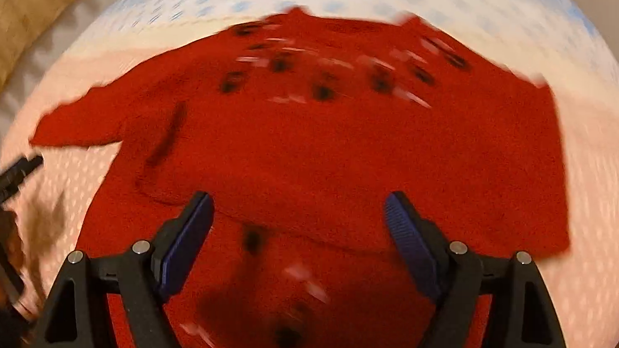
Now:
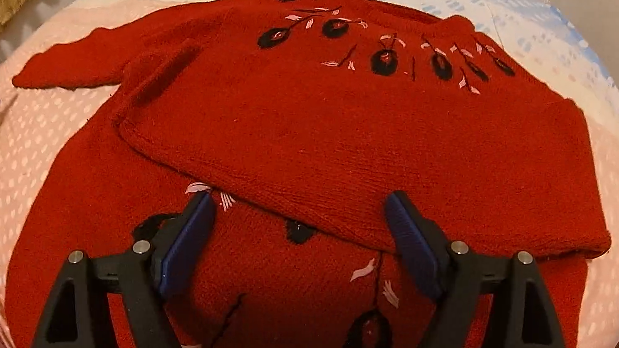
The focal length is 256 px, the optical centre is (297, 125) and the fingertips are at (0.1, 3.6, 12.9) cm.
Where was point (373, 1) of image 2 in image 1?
[325, 19]
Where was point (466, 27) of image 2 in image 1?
[417, 27]
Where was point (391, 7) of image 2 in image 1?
[341, 23]
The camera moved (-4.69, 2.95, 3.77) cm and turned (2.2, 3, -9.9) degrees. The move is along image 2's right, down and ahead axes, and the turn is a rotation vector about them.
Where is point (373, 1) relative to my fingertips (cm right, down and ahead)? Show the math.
Match in image 1: (325, 19)
Lens distortion: too large to triangulate
Estimated depth ≈ 24.6 cm
Right of the camera ≈ 8.2 cm
Down from the camera ≈ -13.6 cm
Offset = (right, down, depth) - fingertips = (8.2, -13.6, 24.6) - (0.1, 3.6, 12.9) = (8.1, -17.2, 11.7) cm
Between the fingers? no
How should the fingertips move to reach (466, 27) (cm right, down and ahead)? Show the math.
Match in image 1: (417, 27)
Lens distortion: too large to triangulate
Estimated depth ≈ 21.8 cm
Right of the camera ≈ 18.3 cm
Down from the camera ≈ -10.7 cm
Offset = (right, down, depth) - fingertips = (18.3, -10.7, 21.8) - (0.1, 3.6, 12.9) = (18.2, -14.3, 8.9) cm
Between the fingers? no
